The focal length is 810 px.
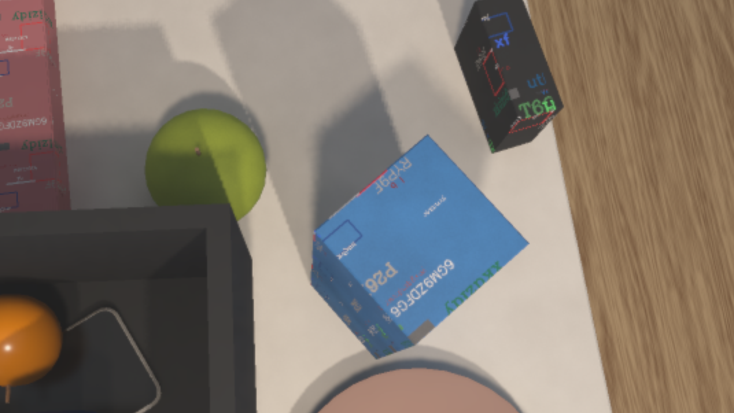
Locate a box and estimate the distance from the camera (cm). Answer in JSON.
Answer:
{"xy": [506, 72], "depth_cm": 50.9}

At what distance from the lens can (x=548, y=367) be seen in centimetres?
54.5

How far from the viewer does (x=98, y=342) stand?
514 mm

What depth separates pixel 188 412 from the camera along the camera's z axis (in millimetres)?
517

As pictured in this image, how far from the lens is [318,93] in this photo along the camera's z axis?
0.575 m

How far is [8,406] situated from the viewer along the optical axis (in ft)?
1.642

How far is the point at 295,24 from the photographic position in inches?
23.02

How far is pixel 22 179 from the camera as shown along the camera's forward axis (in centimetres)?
51.4

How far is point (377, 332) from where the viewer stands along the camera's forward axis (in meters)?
0.425
